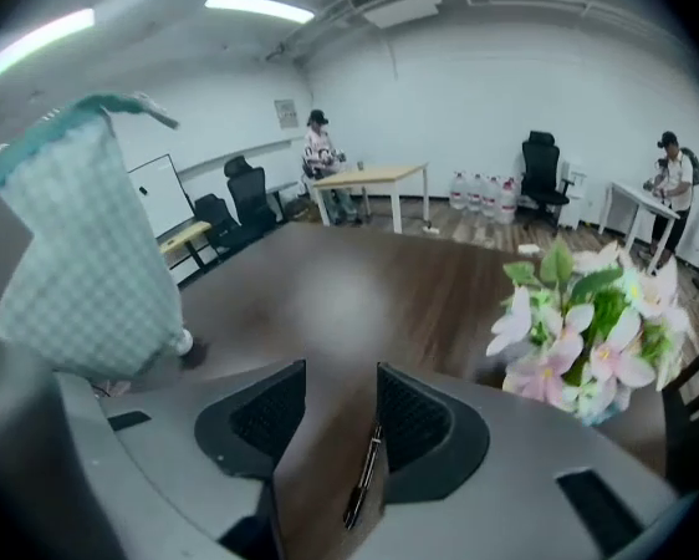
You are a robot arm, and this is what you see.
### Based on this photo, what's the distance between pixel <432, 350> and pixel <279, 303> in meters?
approximately 0.32 m

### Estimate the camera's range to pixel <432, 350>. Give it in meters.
approximately 0.26 m

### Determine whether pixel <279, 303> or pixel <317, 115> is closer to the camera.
pixel <279, 303>

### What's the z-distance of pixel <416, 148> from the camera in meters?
approximately 2.51 m

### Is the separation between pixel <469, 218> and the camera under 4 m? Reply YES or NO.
YES

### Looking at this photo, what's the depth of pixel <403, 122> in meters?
approximately 2.34 m

